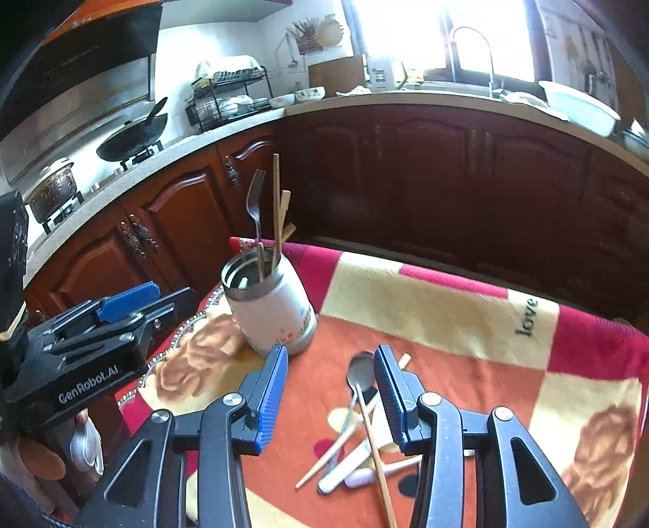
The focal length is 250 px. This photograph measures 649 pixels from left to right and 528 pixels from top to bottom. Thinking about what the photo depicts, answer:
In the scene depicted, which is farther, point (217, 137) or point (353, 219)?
point (353, 219)

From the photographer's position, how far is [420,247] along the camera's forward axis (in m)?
1.060

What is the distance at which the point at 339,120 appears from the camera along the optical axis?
2.717ft

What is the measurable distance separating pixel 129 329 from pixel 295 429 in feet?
0.747

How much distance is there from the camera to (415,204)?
0.926 m

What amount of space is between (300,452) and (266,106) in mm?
1576

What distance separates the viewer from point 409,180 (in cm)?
87.1

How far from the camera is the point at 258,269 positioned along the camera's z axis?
0.318 metres

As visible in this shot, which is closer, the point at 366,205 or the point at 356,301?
the point at 356,301

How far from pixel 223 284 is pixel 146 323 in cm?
17.5

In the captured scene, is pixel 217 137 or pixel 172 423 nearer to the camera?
pixel 172 423

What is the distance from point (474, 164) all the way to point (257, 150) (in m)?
0.834

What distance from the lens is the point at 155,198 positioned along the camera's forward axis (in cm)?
61.4

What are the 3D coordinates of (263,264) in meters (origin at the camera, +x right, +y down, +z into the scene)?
(-0.082, -0.032, 0.314)

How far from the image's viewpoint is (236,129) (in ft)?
2.449

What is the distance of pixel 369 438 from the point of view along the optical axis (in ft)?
0.742

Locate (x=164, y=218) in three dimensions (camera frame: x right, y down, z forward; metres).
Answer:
(-0.522, -0.228, 0.664)

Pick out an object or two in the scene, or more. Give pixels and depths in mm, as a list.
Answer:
- crossed chopsticks (375, 443): 224 mm
